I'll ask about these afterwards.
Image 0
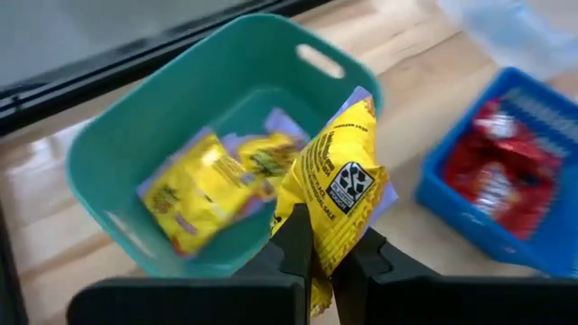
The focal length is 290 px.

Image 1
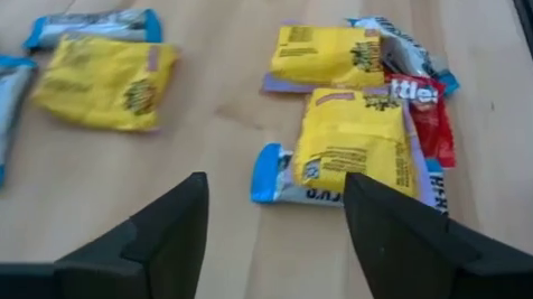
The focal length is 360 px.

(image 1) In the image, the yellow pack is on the left.
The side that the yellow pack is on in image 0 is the left.
